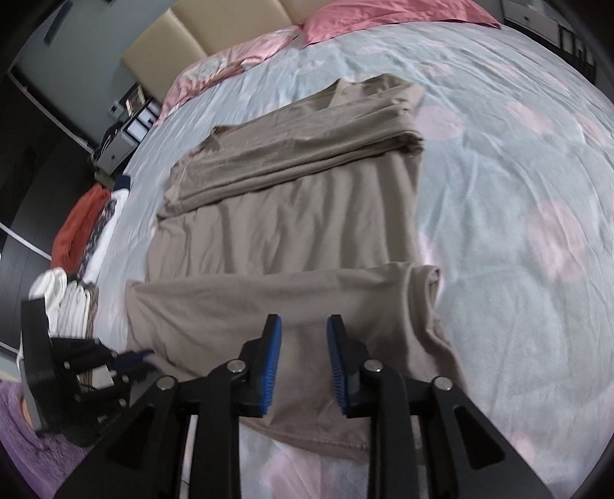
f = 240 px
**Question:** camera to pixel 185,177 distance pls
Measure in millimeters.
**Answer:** 358 mm.

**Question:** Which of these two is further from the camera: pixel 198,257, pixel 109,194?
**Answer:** Pixel 109,194.

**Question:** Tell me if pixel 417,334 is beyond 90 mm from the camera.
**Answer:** Yes.

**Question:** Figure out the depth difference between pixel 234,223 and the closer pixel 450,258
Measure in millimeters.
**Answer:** 102 mm.

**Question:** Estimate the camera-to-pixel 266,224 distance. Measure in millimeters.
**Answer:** 231 mm.

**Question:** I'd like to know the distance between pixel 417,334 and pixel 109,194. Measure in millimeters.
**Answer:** 769 mm.

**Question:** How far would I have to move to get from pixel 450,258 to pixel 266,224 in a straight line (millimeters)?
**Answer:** 169 mm.

